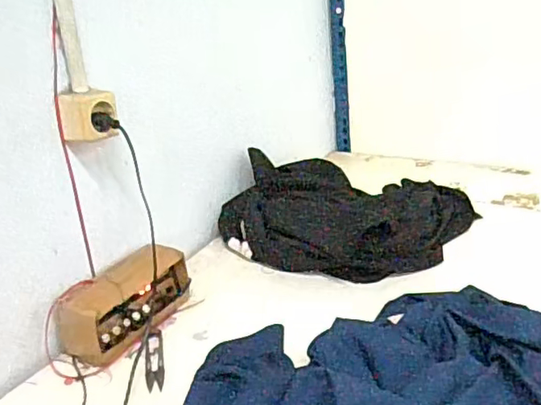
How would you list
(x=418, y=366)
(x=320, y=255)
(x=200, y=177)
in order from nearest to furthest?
1. (x=418, y=366)
2. (x=320, y=255)
3. (x=200, y=177)

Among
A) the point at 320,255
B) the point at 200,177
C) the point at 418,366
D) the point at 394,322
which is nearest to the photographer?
the point at 418,366

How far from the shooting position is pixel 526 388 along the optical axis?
0.569 m

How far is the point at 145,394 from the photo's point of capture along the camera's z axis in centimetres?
67.6

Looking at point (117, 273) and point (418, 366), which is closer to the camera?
point (418, 366)

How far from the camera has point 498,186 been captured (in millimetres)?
1103

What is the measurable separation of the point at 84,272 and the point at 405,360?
0.432m

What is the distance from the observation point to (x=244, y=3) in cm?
105.7

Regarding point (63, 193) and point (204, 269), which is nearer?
point (63, 193)

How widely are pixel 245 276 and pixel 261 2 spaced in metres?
0.529

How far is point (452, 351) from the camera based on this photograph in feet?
1.969

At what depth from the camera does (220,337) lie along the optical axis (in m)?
0.769

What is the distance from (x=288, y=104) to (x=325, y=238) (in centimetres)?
36.4

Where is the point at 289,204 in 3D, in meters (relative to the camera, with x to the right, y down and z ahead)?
(0.031, 0.003, 0.959)

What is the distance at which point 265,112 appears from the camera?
111.0 centimetres

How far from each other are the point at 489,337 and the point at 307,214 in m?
0.374

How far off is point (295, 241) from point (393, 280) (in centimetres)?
16.2

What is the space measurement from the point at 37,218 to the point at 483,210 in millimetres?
721

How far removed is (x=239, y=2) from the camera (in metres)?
1.050

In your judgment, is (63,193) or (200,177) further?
(200,177)

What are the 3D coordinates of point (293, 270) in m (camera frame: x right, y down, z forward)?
(0.036, 0.105, 0.897)

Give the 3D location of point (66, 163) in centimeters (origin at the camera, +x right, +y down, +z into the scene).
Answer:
(-25.8, -4.9, 73.3)

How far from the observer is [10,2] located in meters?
0.652
